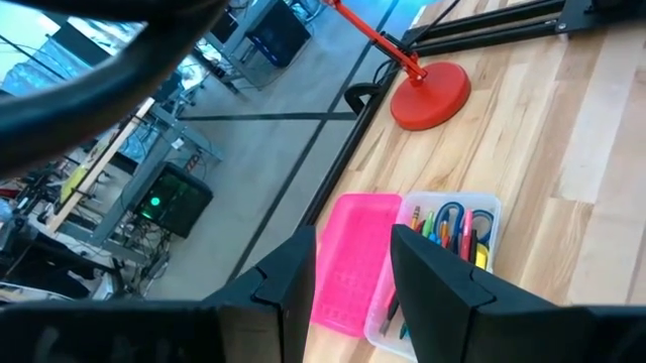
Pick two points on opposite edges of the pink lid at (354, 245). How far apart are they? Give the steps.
Physical size ≈ 21.7 cm
Opposite edges: (330, 327), (369, 194)
Apparent size = √((369 − 330)² + (327 − 194)²) = 139 px
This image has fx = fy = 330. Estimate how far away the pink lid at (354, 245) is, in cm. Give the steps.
Depth = focal length × physical size ÷ apparent size = 330 × 21.7 ÷ 139 = 51.5 cm
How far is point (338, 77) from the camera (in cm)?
267.2
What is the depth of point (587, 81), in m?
0.446
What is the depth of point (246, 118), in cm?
339.6
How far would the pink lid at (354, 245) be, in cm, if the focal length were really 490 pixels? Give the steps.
Depth = focal length × physical size ÷ apparent size = 490 × 21.7 ÷ 139 = 76.5 cm
